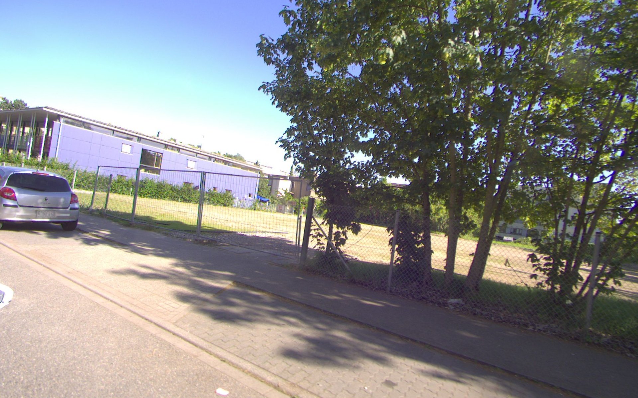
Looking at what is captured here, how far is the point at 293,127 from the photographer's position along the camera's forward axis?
829 cm

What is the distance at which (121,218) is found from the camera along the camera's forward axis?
1255 centimetres

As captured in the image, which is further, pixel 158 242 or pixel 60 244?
pixel 158 242

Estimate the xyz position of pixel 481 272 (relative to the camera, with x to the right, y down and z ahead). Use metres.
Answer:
(3.06, 1.19, 6.25)

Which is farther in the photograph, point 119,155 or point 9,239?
point 119,155

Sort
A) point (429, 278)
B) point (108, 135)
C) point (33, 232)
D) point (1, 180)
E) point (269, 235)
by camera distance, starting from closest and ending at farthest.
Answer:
point (429, 278)
point (1, 180)
point (33, 232)
point (269, 235)
point (108, 135)

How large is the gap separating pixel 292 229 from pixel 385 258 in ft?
26.6

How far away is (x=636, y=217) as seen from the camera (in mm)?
5879

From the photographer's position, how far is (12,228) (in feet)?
27.0

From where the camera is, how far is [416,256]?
7119 millimetres

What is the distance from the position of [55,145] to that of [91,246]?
33699 millimetres

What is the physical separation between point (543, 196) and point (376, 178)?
13.6 ft

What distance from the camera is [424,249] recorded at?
734 cm

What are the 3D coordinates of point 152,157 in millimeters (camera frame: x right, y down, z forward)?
(-22522, -6531, 43914)

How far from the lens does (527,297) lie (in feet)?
21.2

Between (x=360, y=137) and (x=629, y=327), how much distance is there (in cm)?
668

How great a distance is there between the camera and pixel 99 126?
3519 cm

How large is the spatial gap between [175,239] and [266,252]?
2.76 metres

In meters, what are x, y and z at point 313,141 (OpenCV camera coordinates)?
(-0.20, -1.79, 9.16)

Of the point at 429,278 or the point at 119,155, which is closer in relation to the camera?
the point at 429,278

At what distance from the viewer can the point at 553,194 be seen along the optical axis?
6.71 m

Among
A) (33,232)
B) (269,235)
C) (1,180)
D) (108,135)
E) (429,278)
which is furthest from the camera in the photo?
(108,135)

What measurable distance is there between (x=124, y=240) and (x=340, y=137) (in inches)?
243
